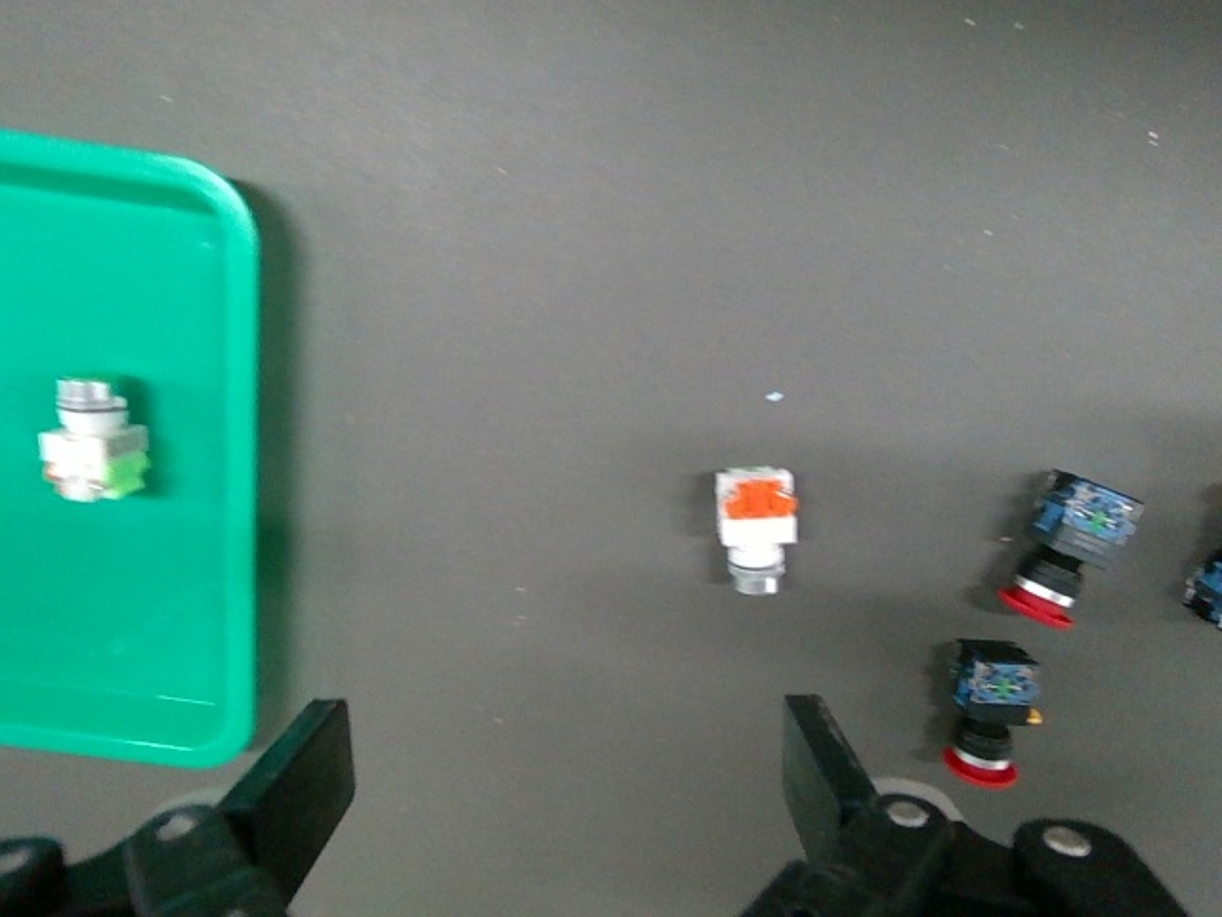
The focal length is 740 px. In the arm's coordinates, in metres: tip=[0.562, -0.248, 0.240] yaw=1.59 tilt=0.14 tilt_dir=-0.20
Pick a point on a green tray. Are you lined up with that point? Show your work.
Green tray: pixel (128, 247)
Spot straight below the gripper: (611, 481)
Gap right in the picture: about -0.245 m
Gap up in the picture: about 0.128 m
Picture right, in the arm's axes = (cos(yaw), sin(yaw)) = (cos(1.59), sin(1.59)) = (-0.019, 1.000)
Picture up, in the arm's axes = (-sin(yaw), cos(yaw)) = (-1.000, -0.019)
Move = gap right * picture right + gap up * picture up = -0.245 * (-0.019, 1.000) + 0.128 * (-1.000, -0.019) = (-0.123, -0.247) m
Target = tip + move = (0.562, -0.248) + (-0.123, -0.247) = (0.439, -0.495) m
Length of the move = sqrt((-0.123)^2 + (-0.247)^2) = 0.276 m
Lined up (within 0.02 m)? 0.276 >= 0.02, so no
